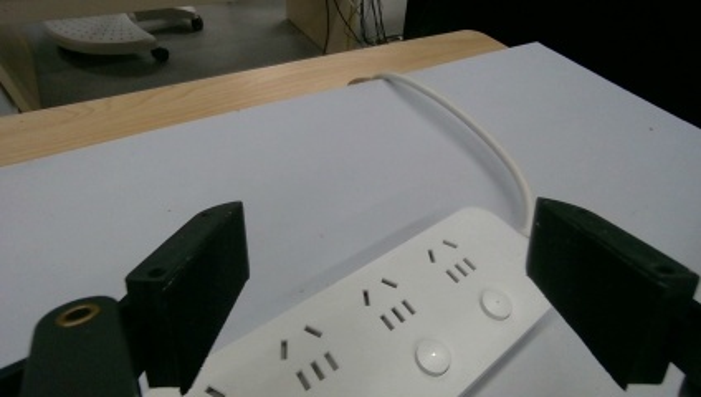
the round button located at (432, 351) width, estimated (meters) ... 0.014
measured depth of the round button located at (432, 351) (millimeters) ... 147
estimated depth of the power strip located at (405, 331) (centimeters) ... 15.3
